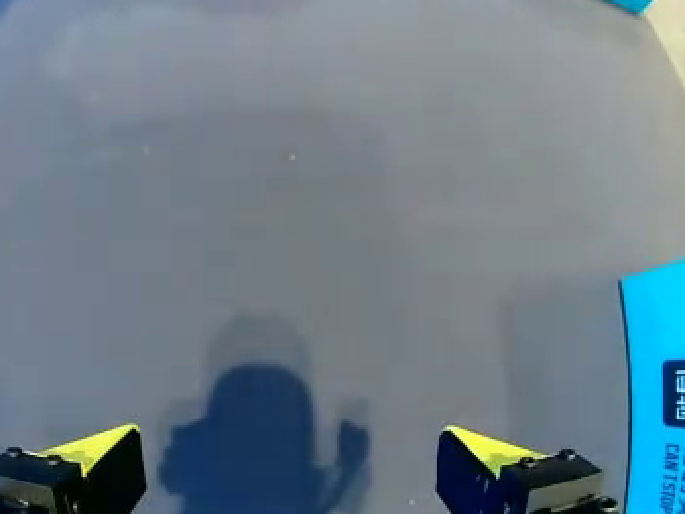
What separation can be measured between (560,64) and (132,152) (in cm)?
42.8

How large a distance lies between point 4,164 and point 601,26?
69.7cm

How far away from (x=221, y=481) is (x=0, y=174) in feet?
0.958

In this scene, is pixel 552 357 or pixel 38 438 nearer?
pixel 38 438

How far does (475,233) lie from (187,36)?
0.284 m

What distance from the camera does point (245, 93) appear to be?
29.5 centimetres

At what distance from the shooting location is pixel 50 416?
0.705ft

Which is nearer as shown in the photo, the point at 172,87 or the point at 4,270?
the point at 4,270

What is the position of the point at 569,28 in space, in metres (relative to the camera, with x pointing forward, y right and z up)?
(0.399, 0.288, 0.282)

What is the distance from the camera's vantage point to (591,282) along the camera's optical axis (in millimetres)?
315

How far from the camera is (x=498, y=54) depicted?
1.166 ft

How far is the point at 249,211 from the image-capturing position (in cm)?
27.4

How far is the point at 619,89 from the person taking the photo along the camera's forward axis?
0.391 metres

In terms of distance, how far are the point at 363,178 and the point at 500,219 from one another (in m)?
0.114

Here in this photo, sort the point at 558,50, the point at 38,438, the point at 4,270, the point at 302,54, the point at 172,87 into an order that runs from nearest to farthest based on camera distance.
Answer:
the point at 38,438, the point at 4,270, the point at 172,87, the point at 302,54, the point at 558,50

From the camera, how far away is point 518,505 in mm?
74

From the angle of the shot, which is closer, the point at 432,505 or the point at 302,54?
the point at 432,505

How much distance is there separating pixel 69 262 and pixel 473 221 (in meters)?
0.295

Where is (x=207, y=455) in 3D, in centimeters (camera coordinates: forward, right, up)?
(23.2, -8.4, -12.7)

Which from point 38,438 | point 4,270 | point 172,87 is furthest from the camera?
point 172,87

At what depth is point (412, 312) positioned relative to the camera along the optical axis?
0.278m

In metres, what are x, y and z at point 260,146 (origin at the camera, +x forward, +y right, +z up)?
(0.286, -0.057, 0.080)

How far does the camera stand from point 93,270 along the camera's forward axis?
9.62 inches
